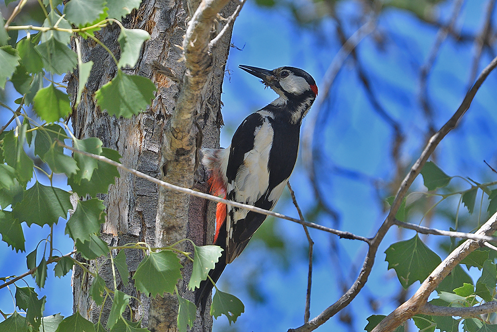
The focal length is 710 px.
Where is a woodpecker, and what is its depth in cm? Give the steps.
Location: (256, 162)
Endpoints: (197, 305), (294, 68)
Apparent size = sqrt((294 - 197)**2 + (305 - 68)**2) = 256 px
Actual size ~ 20.0 cm
Distance = focal length * actual size / apparent size = 710 * 20.0 / 256 = 55.5 cm
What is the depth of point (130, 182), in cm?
43.8
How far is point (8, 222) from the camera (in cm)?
36.9
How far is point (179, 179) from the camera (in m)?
0.378
